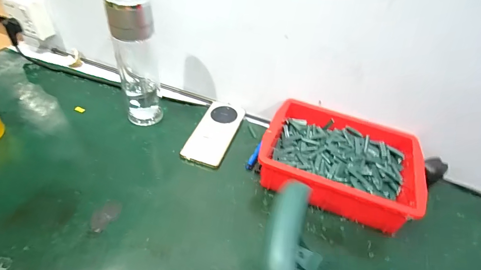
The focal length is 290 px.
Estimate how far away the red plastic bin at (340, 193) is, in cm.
50.4
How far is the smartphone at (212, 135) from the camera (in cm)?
57.1
